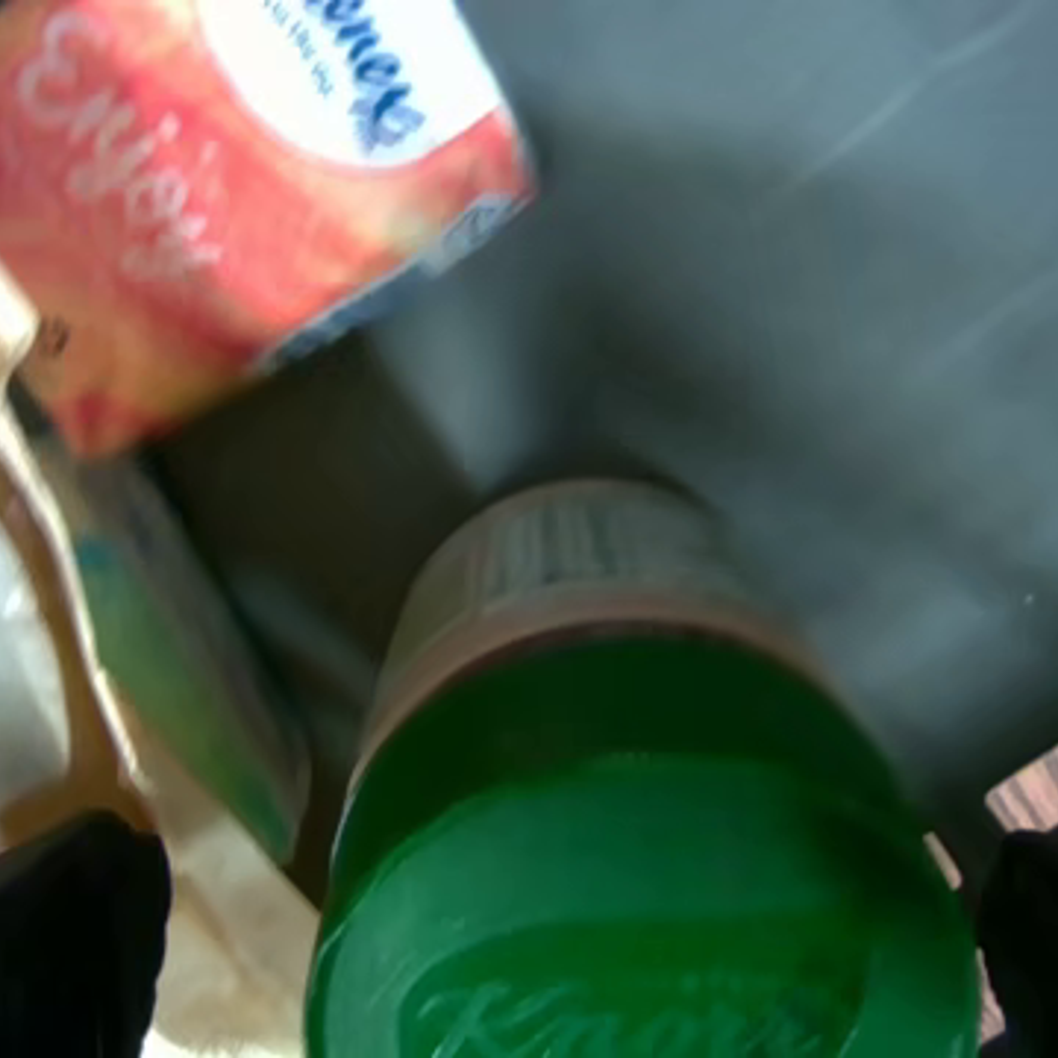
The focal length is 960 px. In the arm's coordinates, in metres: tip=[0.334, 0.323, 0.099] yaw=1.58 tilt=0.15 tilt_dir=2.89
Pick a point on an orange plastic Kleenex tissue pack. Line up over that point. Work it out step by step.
Orange plastic Kleenex tissue pack: pixel (221, 163)
Spot straight below the gripper: (552, 869)
Error right in the picture ≈ -0.039 m
Error up in the picture ≈ 0.068 m
Picture right, in the arm's axes = (cos(yaw), sin(yaw)) = (cos(1.58), sin(1.58)) = (-0.009, 1.000)
Picture up, in the arm's axes = (-sin(yaw), cos(yaw)) = (-1.000, -0.009)
Move = error right × picture right + error up × picture up = -0.039 × (-0.009, 1.000) + 0.068 × (-1.000, -0.009) = (-0.068, -0.040) m
Target = tip + move = (0.334, 0.323) + (-0.068, -0.040) = (0.266, 0.283) m
Length of the move = √((-0.068)² + (-0.040)²) = 0.079 m
Lined up before the move (within 0.02 m)? 0.079 ≥ 0.02, so no
